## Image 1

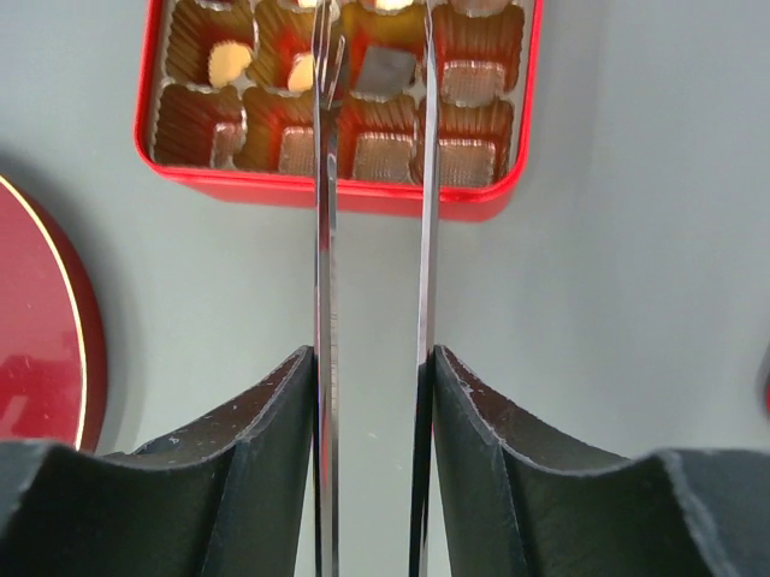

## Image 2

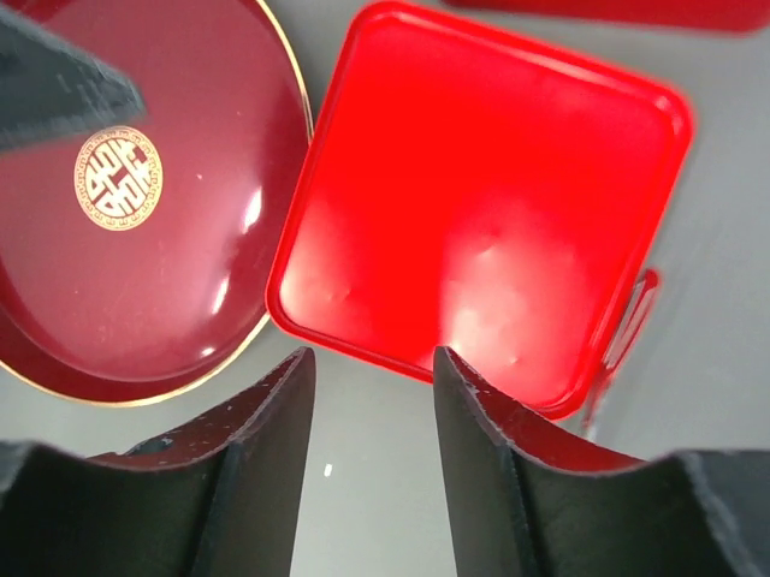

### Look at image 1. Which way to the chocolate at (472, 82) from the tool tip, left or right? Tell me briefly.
Right, as far as I can tell.

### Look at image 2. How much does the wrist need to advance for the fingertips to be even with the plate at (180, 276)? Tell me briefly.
About 5in.

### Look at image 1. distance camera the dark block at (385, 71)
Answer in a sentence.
It's roughly 10in from the lens.

